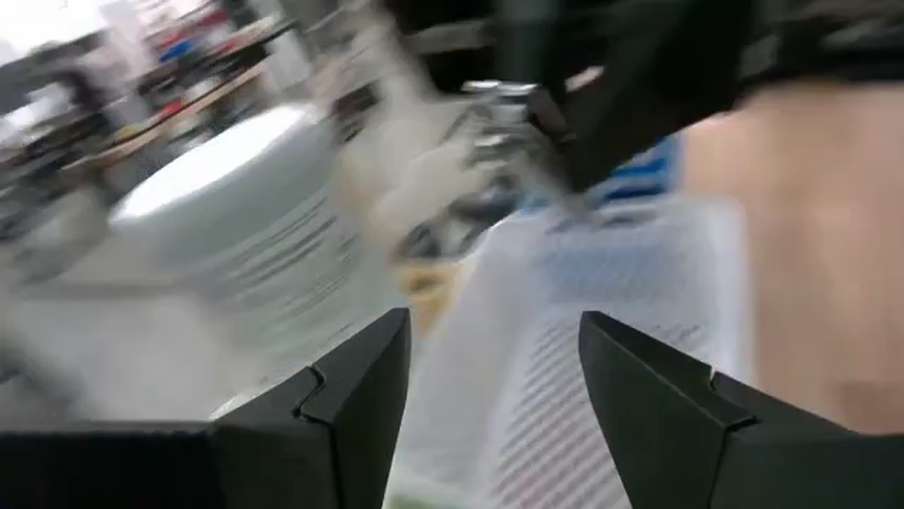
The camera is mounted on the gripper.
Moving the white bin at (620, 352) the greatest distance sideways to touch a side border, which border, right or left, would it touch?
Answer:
Left.
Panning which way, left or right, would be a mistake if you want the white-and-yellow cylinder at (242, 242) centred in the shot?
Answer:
Right.
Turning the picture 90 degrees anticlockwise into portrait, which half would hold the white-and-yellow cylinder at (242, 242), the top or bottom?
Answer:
Bottom.
